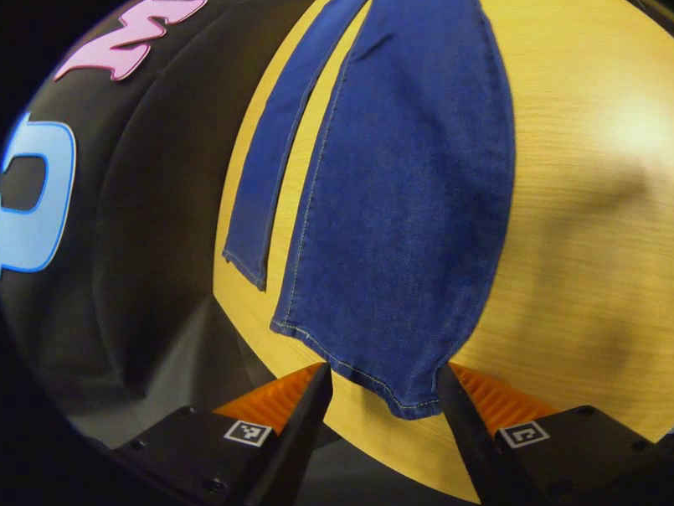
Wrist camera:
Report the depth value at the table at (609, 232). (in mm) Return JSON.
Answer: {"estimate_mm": 69}
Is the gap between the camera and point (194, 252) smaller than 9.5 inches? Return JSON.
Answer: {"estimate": false}
